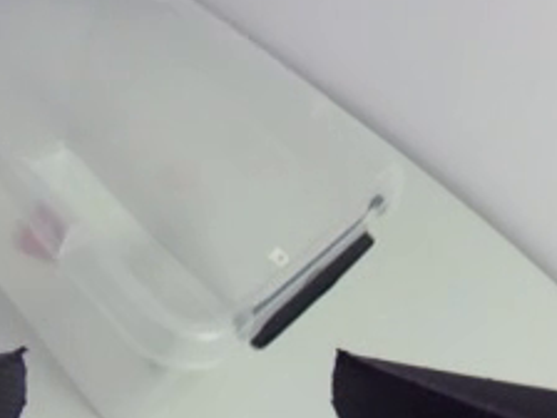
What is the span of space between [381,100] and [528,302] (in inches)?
11.50

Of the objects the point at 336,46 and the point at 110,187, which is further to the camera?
the point at 336,46

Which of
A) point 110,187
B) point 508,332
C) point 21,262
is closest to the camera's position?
point 21,262

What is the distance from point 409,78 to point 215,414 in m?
0.447

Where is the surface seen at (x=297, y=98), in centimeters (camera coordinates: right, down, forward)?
(1.2, -6.6, 33.8)

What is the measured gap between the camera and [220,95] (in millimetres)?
366

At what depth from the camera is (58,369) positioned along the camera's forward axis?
0.341 m

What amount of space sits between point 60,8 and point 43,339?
0.239 meters

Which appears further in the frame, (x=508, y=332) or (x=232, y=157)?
(x=508, y=332)

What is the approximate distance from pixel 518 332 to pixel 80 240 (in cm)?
48.5

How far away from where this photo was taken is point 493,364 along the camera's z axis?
0.498 m

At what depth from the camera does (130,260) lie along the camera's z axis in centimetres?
42.2

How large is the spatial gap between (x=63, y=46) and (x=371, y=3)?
37.0 cm

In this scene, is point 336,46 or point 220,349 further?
point 336,46

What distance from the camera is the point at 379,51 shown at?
645 mm

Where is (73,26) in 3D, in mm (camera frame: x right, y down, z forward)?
(-152, -141, 395)

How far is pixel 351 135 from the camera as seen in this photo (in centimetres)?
32.6

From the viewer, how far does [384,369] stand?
9.0 cm

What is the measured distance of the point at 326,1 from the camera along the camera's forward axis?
25.56 inches

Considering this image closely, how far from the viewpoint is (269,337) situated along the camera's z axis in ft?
0.765

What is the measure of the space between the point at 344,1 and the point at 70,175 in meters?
0.382

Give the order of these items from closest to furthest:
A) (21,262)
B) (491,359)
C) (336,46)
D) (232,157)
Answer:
(21,262)
(232,157)
(491,359)
(336,46)

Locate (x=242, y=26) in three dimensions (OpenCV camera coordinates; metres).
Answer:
(-0.043, -0.243, 0.726)
